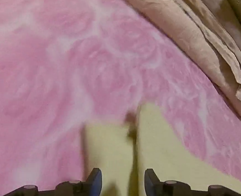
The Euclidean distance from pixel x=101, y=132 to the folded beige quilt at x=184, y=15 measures 14 inches.
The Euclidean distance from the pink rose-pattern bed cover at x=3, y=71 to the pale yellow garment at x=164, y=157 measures 8 inches.
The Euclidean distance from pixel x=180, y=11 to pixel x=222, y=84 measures 9 inches.
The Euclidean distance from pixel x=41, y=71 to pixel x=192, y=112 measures 11 inches.
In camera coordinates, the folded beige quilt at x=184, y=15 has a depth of 17 inches.
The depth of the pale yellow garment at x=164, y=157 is 9 inches.
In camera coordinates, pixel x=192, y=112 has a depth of 15 inches.
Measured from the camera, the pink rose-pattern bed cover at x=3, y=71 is 7 inches away.
